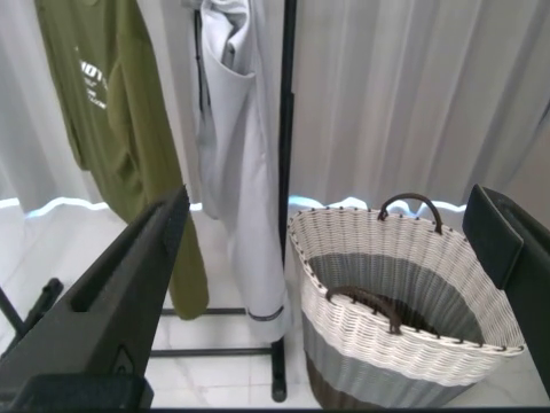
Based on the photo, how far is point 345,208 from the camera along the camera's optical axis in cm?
90.8

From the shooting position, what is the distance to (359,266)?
100.3cm

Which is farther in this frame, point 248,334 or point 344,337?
point 248,334

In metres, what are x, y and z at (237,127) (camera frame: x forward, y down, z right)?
(0.580, -0.122, -0.057)

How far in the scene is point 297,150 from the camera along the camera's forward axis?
4.852 ft

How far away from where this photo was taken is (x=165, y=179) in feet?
2.035

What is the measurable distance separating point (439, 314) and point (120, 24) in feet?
3.047

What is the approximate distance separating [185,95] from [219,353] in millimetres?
873

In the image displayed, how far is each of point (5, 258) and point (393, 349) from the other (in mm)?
1337

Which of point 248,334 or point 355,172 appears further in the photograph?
point 355,172

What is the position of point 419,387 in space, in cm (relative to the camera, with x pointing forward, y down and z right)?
(70.6, 35.6, 28.5)

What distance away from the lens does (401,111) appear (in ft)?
4.492

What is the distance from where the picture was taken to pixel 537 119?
1.430m

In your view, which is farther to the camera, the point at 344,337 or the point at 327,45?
the point at 327,45

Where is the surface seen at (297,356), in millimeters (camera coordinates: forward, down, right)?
(1075, 436, 66)

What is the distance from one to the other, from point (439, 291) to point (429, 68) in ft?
2.620

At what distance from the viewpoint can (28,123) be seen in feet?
4.682

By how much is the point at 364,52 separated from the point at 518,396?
45.83 inches

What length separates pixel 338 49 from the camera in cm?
124.8

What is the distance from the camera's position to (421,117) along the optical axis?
1.388 meters

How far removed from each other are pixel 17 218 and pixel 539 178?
196.7 centimetres

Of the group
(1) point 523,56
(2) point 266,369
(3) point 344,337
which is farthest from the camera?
(1) point 523,56

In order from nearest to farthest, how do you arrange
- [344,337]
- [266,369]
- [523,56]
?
[344,337] → [266,369] → [523,56]
